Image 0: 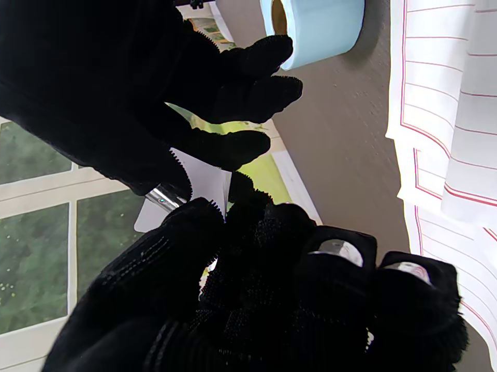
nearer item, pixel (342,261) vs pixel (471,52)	pixel (342,261)
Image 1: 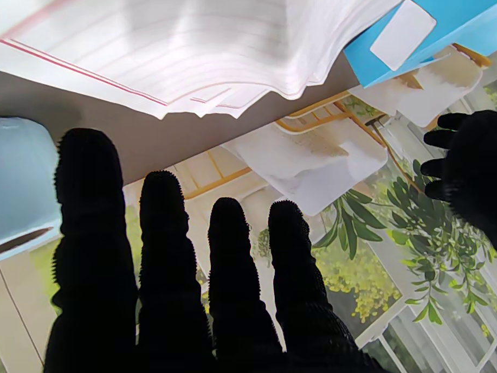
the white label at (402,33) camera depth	33.3cm
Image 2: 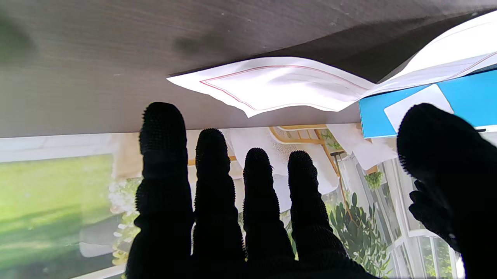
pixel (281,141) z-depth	58.5cm
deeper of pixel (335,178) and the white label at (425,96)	pixel (335,178)
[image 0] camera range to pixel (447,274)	7.0cm
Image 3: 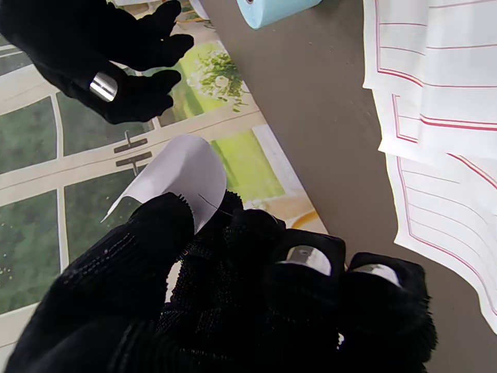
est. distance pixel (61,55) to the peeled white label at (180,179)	17.3cm
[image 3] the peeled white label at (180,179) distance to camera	10.2cm
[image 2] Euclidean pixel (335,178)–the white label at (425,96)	46.3cm
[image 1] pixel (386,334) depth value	55.2cm
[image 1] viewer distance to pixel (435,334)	57.3cm
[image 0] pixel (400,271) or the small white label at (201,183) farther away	the small white label at (201,183)
